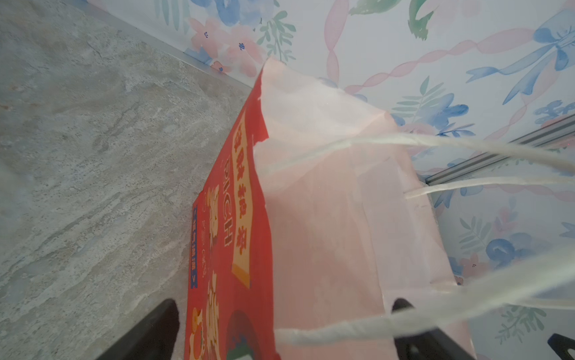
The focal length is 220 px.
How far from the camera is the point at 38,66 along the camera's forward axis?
0.998 ft

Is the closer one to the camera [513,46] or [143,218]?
[143,218]

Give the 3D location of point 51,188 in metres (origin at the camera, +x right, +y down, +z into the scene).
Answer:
(-0.283, 0.009, 0.265)

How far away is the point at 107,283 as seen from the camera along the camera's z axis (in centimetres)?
25.9

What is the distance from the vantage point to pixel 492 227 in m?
0.637

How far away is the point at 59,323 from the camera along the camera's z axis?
0.229 m

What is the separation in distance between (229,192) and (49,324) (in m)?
0.255

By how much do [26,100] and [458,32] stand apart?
2.216 ft

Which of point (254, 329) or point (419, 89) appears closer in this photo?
point (254, 329)

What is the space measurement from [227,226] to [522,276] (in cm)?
15.5

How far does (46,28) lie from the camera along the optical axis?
1.071 feet

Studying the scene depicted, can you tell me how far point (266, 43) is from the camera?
17.26 inches

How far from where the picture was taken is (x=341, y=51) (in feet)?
1.461

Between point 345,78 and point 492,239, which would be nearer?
point 345,78

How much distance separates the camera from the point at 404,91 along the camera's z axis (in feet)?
1.694

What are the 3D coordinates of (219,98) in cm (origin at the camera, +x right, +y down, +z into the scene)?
(-13.4, -14.9, 44.0)

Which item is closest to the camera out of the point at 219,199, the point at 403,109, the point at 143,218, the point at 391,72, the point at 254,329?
the point at 254,329

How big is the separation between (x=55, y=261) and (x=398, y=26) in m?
0.593

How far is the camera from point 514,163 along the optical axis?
631 millimetres

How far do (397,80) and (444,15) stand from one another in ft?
0.411

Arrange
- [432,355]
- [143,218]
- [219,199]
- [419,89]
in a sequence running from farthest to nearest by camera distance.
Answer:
1. [419,89]
2. [143,218]
3. [219,199]
4. [432,355]

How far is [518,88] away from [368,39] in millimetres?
368

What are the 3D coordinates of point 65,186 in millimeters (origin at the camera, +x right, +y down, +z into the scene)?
(-273, 8, 272)
